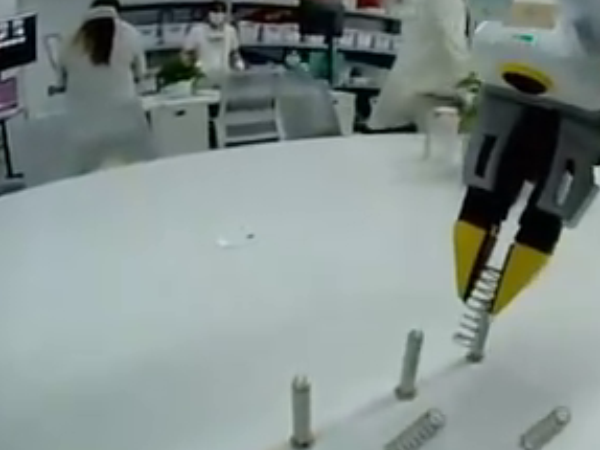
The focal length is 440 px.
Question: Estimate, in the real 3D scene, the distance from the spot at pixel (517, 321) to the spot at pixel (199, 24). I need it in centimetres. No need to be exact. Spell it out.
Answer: Five hundred twenty-seven centimetres.

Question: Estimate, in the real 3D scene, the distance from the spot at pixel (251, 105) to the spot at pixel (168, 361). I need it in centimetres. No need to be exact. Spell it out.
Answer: Two hundred eighty-four centimetres.

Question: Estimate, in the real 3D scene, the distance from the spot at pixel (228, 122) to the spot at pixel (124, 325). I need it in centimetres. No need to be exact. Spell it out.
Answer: Two hundred seventy-eight centimetres.

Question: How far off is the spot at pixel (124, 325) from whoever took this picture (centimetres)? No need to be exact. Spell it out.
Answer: Forty-one centimetres.

